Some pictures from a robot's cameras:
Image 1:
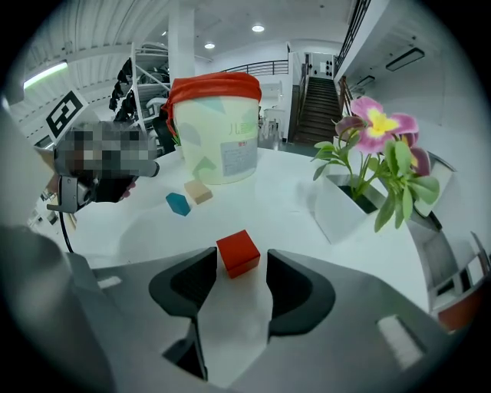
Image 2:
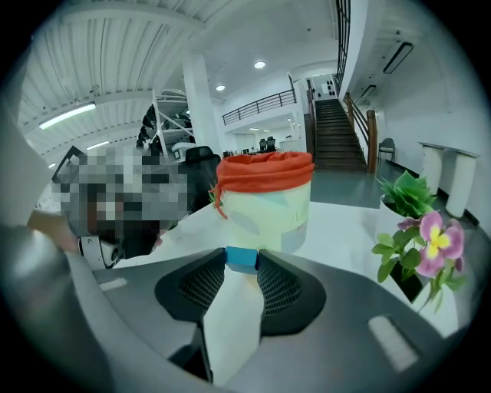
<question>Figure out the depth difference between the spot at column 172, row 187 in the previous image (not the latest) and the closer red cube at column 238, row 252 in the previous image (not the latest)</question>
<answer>12.6 cm</answer>
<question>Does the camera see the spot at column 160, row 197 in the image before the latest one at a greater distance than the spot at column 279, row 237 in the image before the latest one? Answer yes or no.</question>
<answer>yes</answer>
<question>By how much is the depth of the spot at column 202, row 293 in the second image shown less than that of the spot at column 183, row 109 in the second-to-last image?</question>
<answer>8.6 cm</answer>
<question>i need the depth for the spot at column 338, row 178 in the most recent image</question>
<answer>181.1 cm</answer>
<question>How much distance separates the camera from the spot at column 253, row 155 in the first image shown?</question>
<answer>23.9 cm</answer>
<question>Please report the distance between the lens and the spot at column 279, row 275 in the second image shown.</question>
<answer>6.7 cm</answer>
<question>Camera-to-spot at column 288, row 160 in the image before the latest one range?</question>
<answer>32.8 cm</answer>
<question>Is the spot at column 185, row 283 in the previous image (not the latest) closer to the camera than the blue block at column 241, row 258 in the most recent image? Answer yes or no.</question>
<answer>yes</answer>
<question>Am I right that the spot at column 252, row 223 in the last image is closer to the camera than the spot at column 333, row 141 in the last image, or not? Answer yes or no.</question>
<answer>yes</answer>
